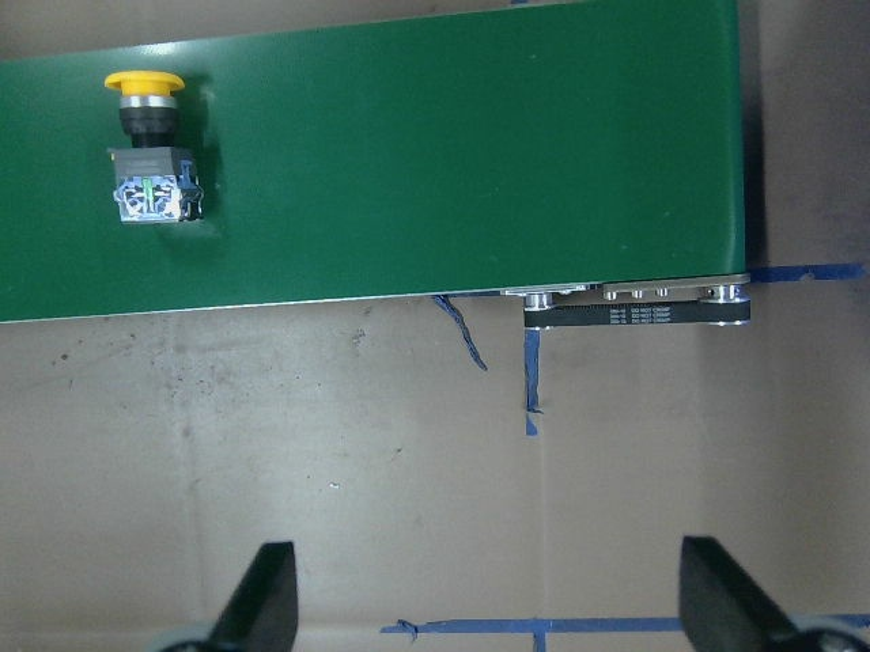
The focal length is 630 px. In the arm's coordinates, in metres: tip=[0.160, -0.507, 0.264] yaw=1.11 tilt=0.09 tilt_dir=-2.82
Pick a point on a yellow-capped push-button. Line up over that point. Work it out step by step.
Yellow-capped push-button: pixel (133, 82)
Where the gripper would land: (483, 392)
Offset right in the picture ≈ -0.183 m
Offset up in the picture ≈ 0.184 m
Picture right, in the arm's axes = (cos(yaw), sin(yaw)) = (cos(1.11), sin(1.11)) = (0.445, 0.896)
Picture up, in the arm's axes = (-sin(yaw), cos(yaw)) = (-0.896, 0.445)
Move = offset right × picture right + offset up × picture up = -0.183 × (0.445, 0.896) + 0.184 × (-0.896, 0.445) = (-0.246, -0.082) m
Target = tip + move = (0.160, -0.507) + (-0.246, -0.082) = (-0.086, -0.589) m
Distance to move = √((-0.246)² + (-0.082)²) = 0.259 m
Lined up already (within 0.02 m)? 0.259 ≥ 0.02, so no
